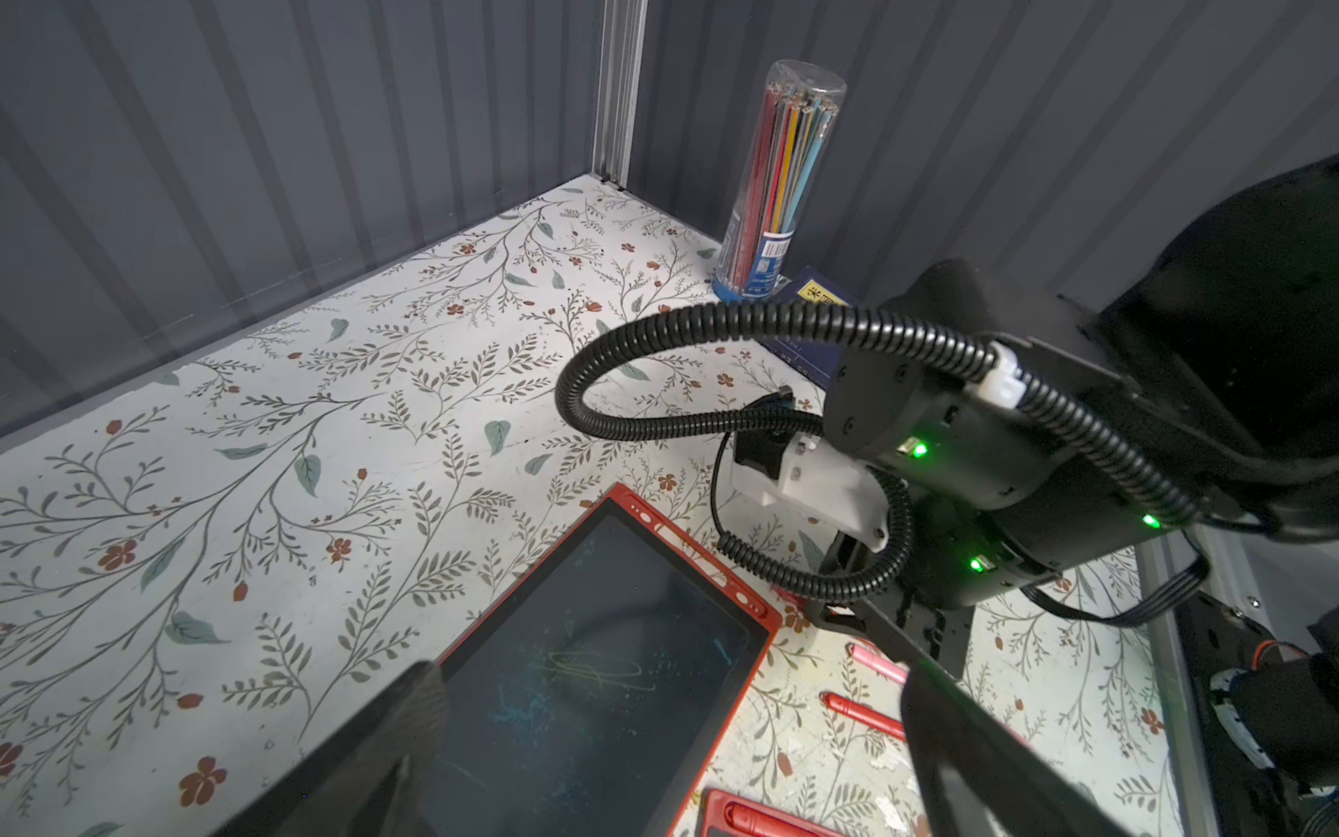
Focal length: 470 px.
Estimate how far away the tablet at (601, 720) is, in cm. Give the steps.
Actual size ≈ 14.3 cm
Edges: (478, 621), (691, 793)
Size in pixels = √((691 - 478)² + (793 - 621)²) = 274 px
Distance from the camera = focal length × actual size / size in pixels = 470 × 14.3 / 274 = 24.5 cm
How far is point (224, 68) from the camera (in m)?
0.306
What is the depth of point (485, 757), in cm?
23.3
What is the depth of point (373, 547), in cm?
28.5
